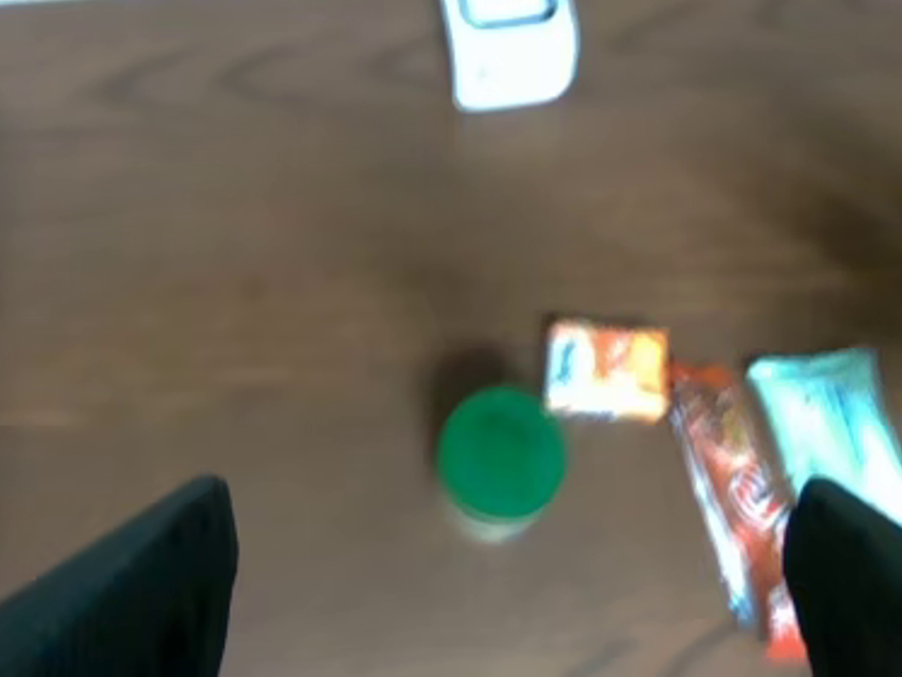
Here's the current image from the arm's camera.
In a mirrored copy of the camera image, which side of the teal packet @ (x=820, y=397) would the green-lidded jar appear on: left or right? Right
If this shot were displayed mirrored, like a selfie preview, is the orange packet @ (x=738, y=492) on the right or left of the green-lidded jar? Left
